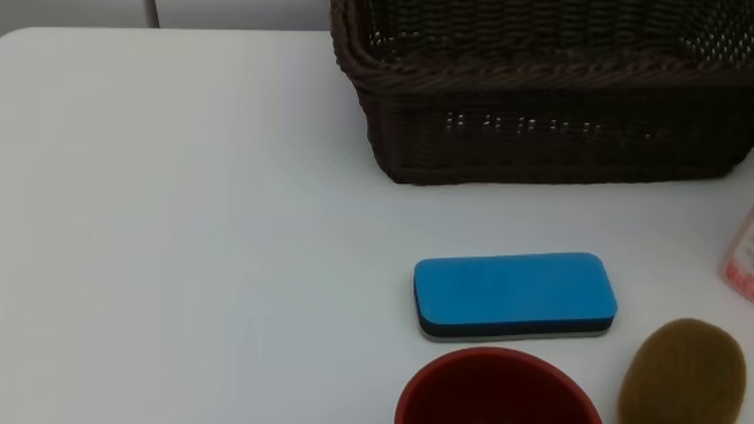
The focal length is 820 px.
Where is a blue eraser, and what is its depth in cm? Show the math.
Position in the image: (482, 297)
Edge pixels: (416, 300), (611, 292)
Apparent size = sqrt((611 - 416)^2 + (300 - 292)^2) = 195 px
True size: about 11.4 cm
Depth = focal length * true size / apparent size = 820 * 11.4 / 195 = 47.9 cm
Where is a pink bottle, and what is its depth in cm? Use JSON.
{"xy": [737, 268], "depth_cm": 49.6}
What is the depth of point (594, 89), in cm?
48.6
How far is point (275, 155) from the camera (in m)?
0.585
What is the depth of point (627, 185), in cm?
56.6
